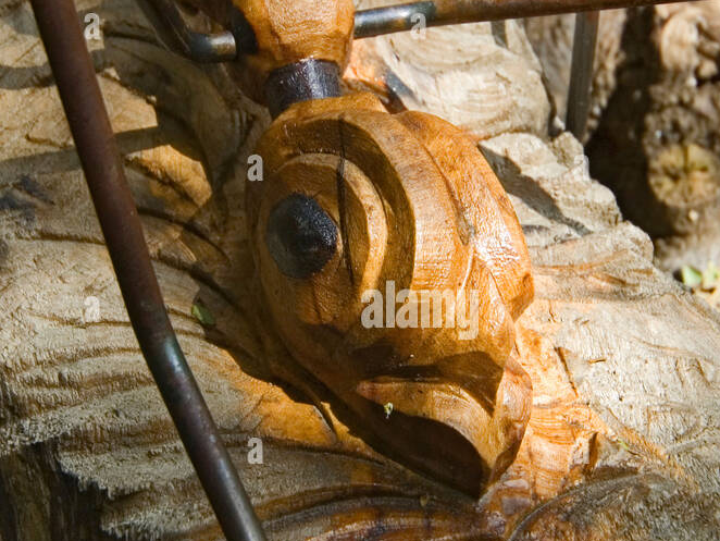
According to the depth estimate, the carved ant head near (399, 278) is 92 cm from the camera.
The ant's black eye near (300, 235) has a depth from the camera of 95 cm.
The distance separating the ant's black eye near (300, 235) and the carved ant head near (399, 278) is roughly 6 cm.
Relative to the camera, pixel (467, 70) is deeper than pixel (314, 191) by 28 cm.
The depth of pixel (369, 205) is 94 cm.
